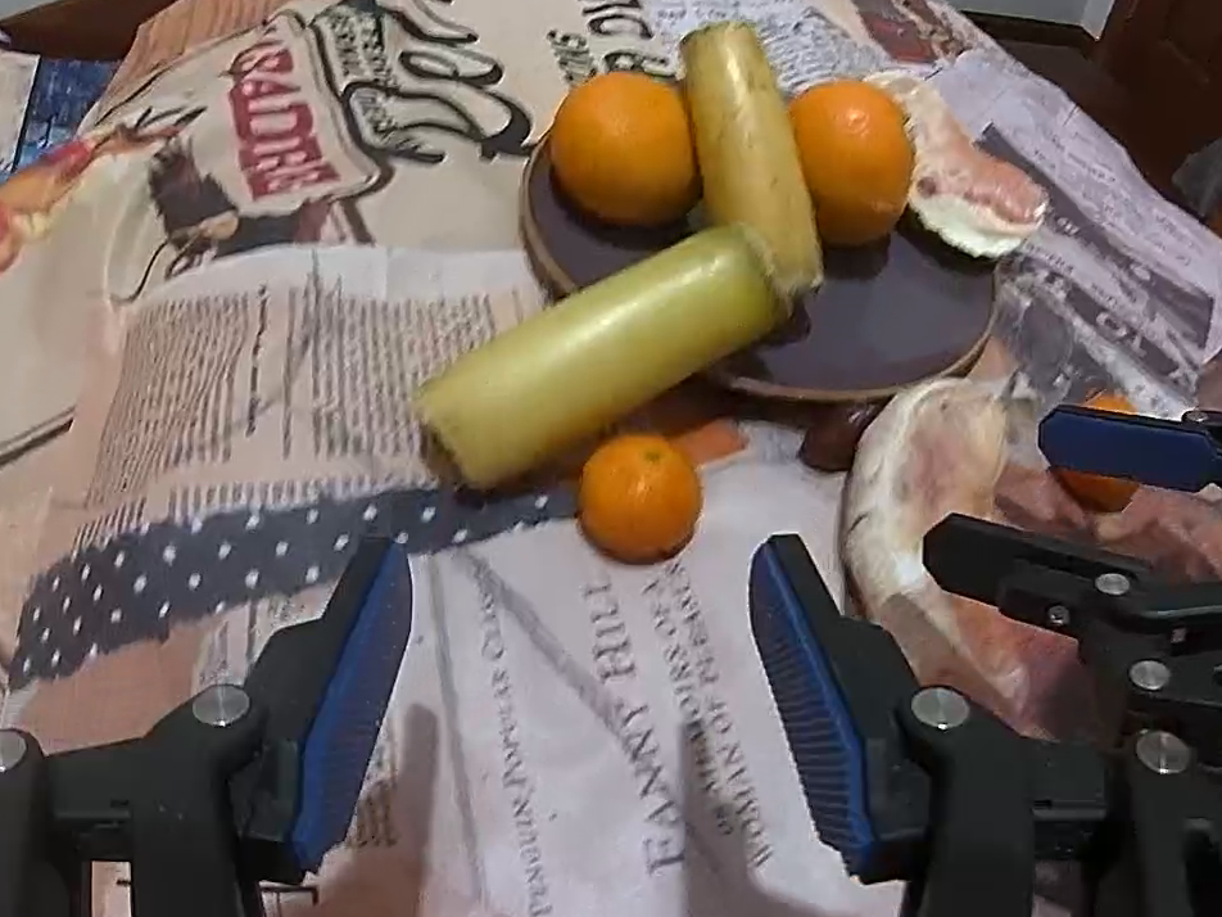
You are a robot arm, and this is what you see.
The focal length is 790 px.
[request] Would pushing the pomelo segment away from the small mandarin located at (x=642, y=496) send it rightward in this image?
[reply] yes
[request] Counting pixel columns from the left edge, does the pomelo segment come after the middle column?
[reply] yes
[request] Is the claim 'the dark round plate located at (x=850, y=335) is not on the left side of the photo' correct?
[reply] yes
